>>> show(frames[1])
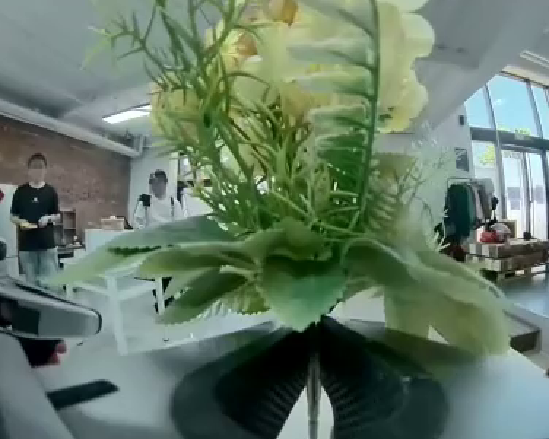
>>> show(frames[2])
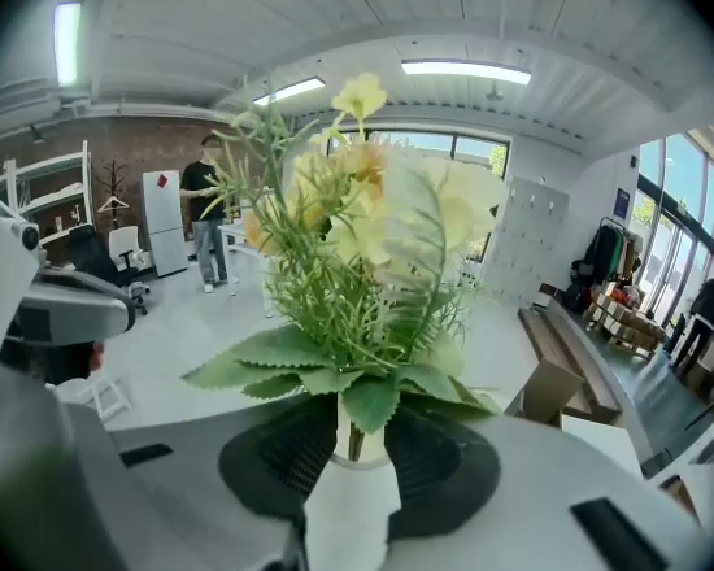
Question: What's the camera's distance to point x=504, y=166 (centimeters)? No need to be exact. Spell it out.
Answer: Two hundred forty-nine centimetres

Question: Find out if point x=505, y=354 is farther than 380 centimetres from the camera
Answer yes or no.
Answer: No

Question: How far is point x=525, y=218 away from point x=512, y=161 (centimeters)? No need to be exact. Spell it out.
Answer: One hundred five centimetres

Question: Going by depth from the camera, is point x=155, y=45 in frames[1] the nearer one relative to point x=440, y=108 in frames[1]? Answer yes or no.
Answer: Yes

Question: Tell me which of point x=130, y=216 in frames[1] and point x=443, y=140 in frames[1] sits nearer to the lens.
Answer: Point x=443, y=140 in frames[1]

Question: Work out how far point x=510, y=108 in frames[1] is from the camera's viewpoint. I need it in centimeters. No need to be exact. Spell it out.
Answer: Two hundred seventy-nine centimetres

